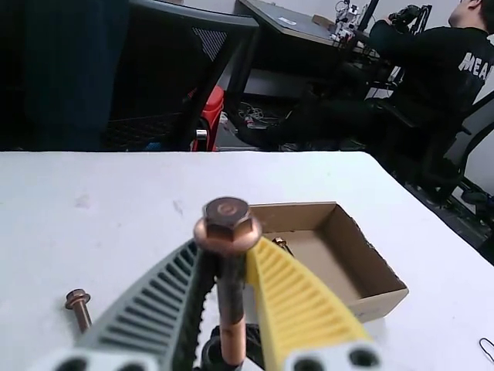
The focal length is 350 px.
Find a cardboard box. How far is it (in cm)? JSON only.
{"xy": [325, 239], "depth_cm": 48.8}
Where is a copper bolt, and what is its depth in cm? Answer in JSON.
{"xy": [78, 297], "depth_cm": 29.6}
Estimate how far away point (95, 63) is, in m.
0.449
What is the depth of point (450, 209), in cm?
222.0
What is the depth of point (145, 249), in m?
0.375
